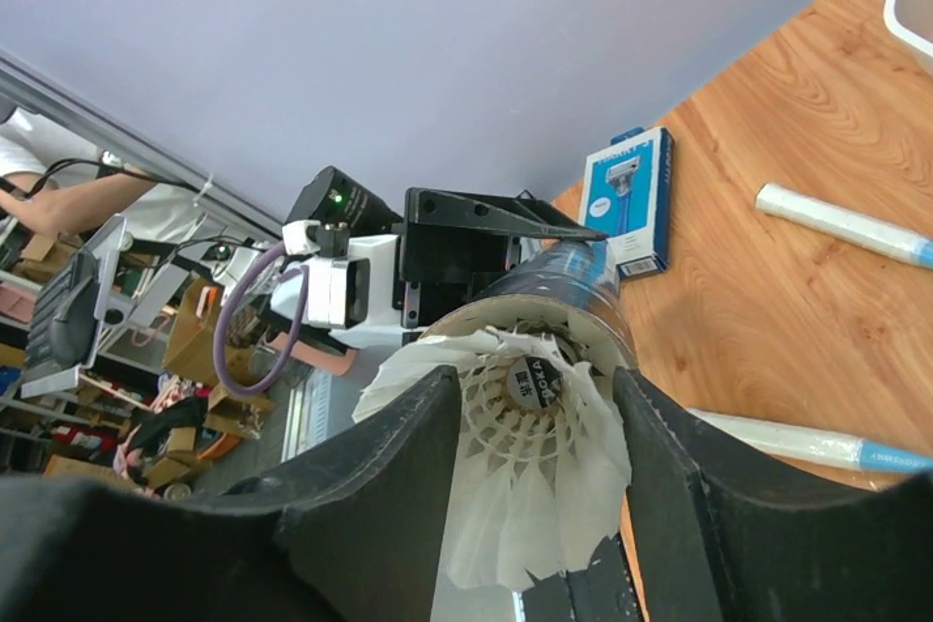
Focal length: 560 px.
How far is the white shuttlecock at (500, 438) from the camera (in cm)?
14.9
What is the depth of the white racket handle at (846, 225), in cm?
50.8
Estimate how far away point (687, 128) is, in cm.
70.6
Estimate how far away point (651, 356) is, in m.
0.585
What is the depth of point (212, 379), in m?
2.988
